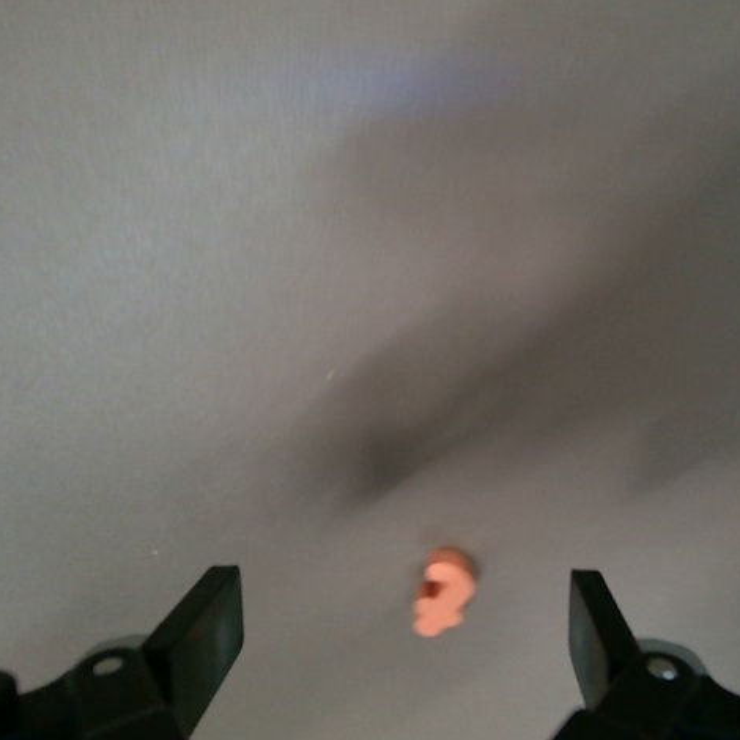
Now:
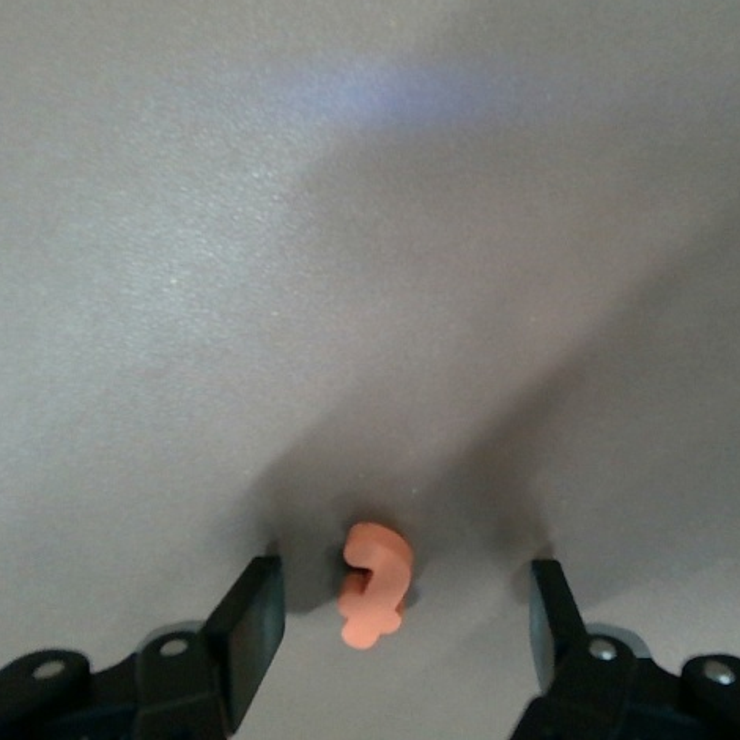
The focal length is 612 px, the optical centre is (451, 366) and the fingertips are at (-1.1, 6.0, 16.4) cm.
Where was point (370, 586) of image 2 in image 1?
[439, 590]
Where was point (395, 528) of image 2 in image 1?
[459, 551]
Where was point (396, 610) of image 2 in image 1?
[458, 608]
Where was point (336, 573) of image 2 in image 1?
[412, 583]
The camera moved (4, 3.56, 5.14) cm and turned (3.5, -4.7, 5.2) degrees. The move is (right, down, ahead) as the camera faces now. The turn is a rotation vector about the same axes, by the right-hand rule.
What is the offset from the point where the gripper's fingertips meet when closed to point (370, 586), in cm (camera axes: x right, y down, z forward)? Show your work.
Match in image 1: (439, 590)
Lens distortion: small
Corrected for the turn = (439, 590) rotated by (-3.5, 4.7, -5.2) degrees = (512, 632)
Shift in x = 512 - 370 = 142 px
Pixels from centre = 512 - 451 = 61 px
Depth = (focal length · move right - pixels from centre · move ahead) / shift = (612 · 4 - 61 · 5.14) / 142 = (2448 - 313.54) / 142 = 2134.46 / 142 = 15.0 cm
Right of the camera = (x - centre x) · depth / focal length = (370 - 451) · 15.0 / 612 = -2.0 cm
Down from the camera = (y - centre y) · depth / focal length = (586 - 366) · 15.0 / 612 = 5.4 cm
From the fingertips = (right, down, depth) - fingertips = (-2.0, 5.4, 15.0) - (-1.1, 6.0, 16.4) = (-0.9, -0.6, -1.4) cm
Would closing now pinch that exact spot? yes
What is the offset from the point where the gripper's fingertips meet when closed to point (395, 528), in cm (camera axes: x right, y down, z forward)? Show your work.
Match in image 1: (459, 551)
Lens distortion: small
Corrected for the turn = (459, 551) rotated by (-3.5, 4.7, -5.2) degrees = (529, 590)
Shift in x = 529 - 395 = 134 px
Pixels from centre = 529 - 451 = 78 px
Depth = (focal length · move right - pixels from centre · move ahead) / shift = (612 · 4 - 78 · 5.14) / 134 = (2448 - 400.92) / 134 = 2047.08 / 134 = 15.3 cm
Right of the camera = (x - centre x) · depth / focal length = (395 - 451) · 15.3 / 612 = -1.4 cm
Down from the camera = (y - centre y) · depth / focal length = (528 - 366) · 15.3 / 612 = 4.0 cm
From the fingertips = (right, down, depth) - fingertips = (-1.4, 4.0, 15.3) - (-1.1, 6.0, 16.4) = (-0.3, -2.0, -1.1) cm
Would closing now pinch that exact spot? no
